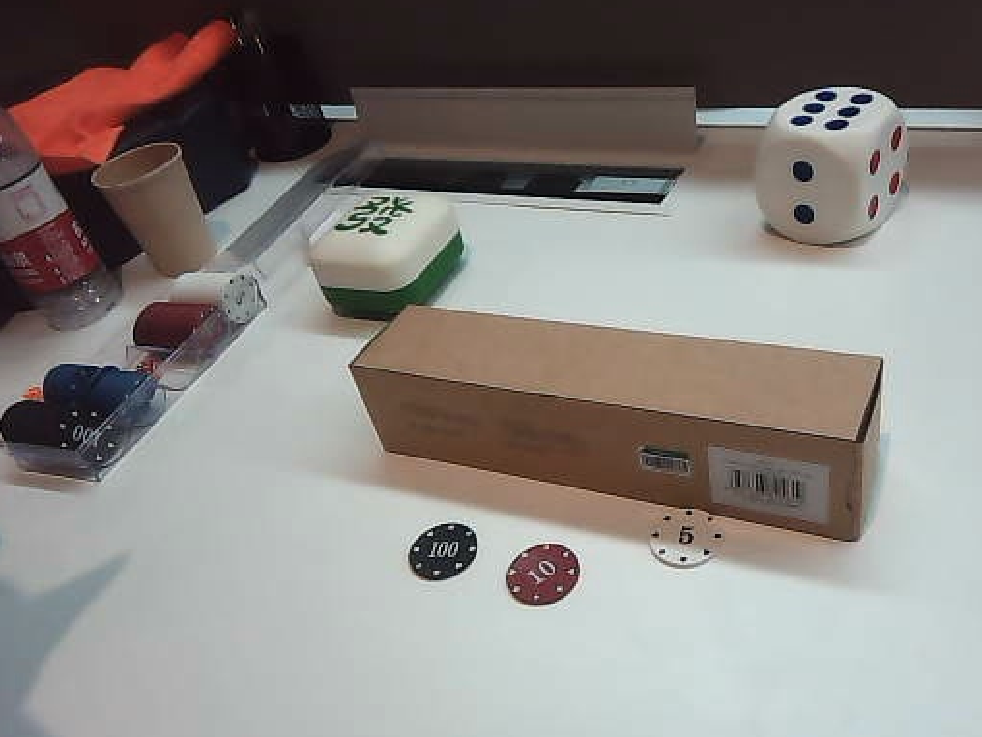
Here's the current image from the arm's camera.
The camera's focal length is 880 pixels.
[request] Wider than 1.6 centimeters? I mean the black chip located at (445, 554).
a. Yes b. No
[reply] a
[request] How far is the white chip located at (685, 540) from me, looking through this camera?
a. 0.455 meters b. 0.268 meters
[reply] a
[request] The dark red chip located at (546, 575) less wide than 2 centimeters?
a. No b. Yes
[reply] a
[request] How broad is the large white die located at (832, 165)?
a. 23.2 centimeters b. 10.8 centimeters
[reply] b
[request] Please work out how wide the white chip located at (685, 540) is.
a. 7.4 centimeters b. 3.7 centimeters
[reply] b
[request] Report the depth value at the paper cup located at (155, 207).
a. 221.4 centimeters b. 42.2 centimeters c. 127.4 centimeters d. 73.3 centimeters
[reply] d
